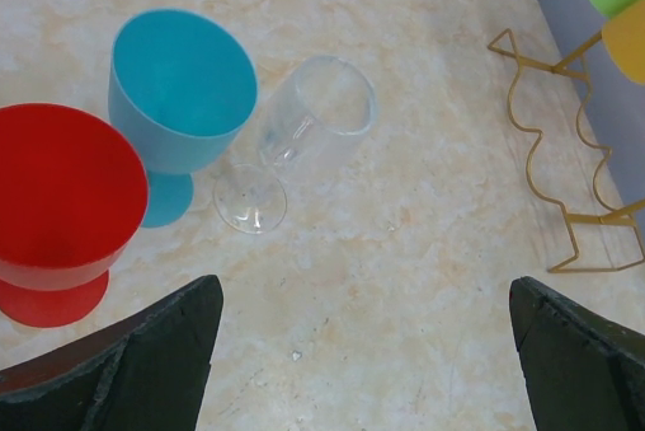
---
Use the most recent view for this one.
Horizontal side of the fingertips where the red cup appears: left
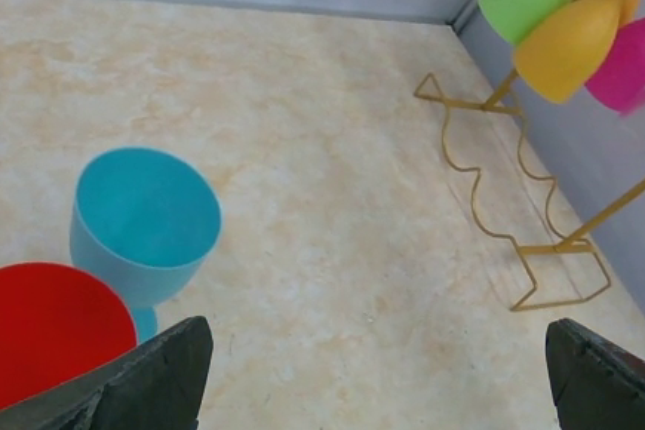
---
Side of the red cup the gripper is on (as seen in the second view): right
